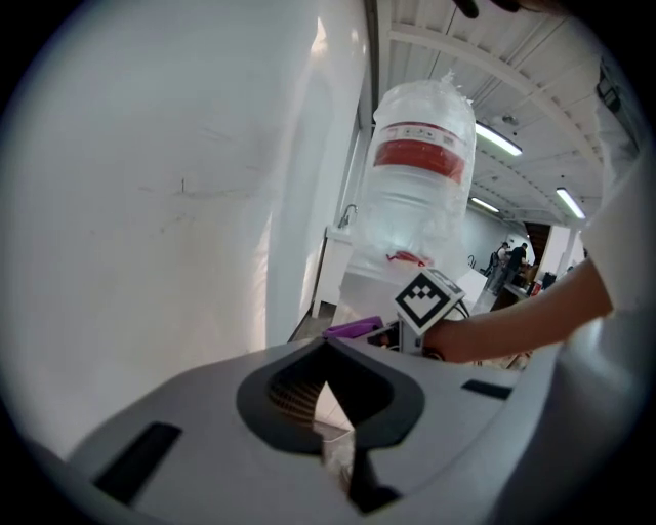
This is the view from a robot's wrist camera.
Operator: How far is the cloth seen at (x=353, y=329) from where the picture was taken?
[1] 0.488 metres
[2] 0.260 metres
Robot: 2
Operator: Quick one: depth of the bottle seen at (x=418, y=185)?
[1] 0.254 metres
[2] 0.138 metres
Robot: 1
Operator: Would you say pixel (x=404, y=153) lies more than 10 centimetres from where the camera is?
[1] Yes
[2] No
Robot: 1
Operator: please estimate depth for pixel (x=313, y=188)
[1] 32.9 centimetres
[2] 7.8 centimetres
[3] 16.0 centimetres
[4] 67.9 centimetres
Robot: 4
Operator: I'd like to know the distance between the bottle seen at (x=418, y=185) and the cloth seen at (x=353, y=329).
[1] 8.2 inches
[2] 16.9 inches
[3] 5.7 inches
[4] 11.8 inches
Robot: 4
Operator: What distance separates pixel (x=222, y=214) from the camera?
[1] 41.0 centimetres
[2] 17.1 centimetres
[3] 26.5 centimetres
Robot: 3
